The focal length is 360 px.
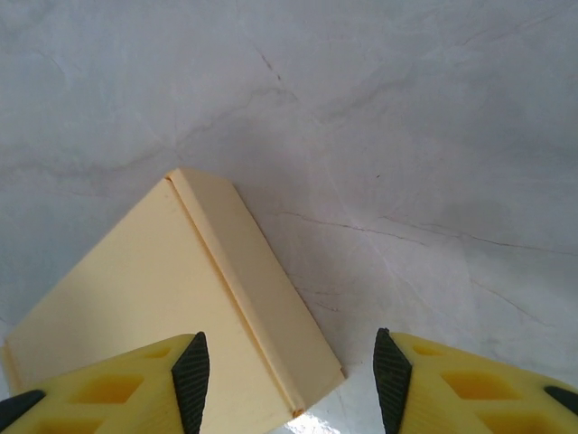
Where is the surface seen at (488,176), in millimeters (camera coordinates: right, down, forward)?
(75, -15, 130)

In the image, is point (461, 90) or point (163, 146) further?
point (163, 146)

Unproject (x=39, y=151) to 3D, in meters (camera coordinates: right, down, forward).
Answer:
(-0.176, -0.048, 0.253)

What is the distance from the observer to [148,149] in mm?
205

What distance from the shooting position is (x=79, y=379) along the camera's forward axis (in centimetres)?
6.6

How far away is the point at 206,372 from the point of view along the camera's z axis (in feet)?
0.304

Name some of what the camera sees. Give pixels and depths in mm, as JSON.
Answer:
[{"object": "box", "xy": [172, 298], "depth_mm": 139}]

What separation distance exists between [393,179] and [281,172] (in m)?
0.051

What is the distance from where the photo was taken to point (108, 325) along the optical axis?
155 mm

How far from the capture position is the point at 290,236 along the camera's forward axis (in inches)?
6.46

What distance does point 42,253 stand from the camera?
247 mm

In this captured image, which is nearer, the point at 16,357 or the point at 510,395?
the point at 510,395

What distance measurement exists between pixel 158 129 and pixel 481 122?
0.534 ft

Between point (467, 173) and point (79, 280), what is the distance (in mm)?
174

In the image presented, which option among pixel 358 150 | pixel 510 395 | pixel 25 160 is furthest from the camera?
pixel 25 160

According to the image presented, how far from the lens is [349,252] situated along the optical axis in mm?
152

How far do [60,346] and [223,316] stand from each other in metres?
0.100

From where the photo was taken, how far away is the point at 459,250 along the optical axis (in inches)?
5.24
